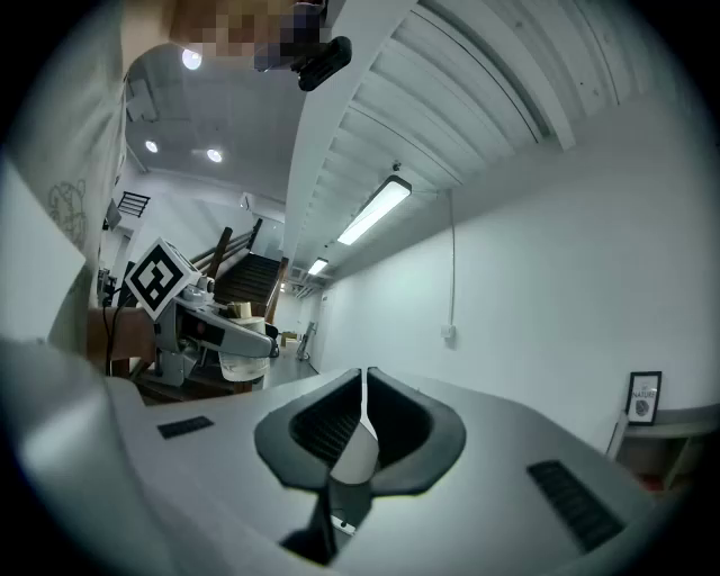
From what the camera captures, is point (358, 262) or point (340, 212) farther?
point (358, 262)

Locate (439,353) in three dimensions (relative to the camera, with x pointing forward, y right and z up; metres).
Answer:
(1.113, 0.543, -0.488)

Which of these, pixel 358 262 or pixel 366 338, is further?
pixel 358 262

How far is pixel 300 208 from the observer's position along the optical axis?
175.8 centimetres

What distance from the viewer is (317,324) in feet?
15.075

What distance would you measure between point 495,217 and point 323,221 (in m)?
2.095

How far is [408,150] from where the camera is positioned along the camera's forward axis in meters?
1.118

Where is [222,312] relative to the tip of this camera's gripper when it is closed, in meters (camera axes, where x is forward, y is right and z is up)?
(0.092, -0.190, 0.015)

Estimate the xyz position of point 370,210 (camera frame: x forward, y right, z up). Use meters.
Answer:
(1.401, 0.066, 0.640)

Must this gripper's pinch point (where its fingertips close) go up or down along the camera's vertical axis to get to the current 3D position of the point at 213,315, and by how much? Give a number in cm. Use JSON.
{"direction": "up", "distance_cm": 2.0}

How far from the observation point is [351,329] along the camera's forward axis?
8.543ft

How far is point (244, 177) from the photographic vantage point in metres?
3.209

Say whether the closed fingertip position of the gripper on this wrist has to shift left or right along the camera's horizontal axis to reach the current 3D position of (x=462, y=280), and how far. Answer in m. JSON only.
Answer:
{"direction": "right", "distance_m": 0.708}

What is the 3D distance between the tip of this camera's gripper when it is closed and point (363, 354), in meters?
2.124

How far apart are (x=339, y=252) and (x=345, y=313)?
1.225 metres

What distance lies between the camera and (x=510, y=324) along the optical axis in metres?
0.739

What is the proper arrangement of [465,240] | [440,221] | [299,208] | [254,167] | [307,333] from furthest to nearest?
[307,333] > [254,167] > [299,208] > [440,221] > [465,240]

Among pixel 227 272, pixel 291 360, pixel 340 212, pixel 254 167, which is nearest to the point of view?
pixel 340 212

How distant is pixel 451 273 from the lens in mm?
1206

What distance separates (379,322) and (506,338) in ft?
4.437

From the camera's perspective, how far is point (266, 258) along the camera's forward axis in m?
4.934

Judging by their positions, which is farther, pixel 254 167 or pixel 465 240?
pixel 254 167

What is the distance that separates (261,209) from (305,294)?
3.103 m

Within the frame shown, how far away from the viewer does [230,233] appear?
311.8 centimetres

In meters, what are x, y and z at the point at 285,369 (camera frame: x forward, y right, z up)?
(3.648, -1.859, -2.015)

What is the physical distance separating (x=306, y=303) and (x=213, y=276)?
2732mm

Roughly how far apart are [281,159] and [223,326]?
152.00 inches
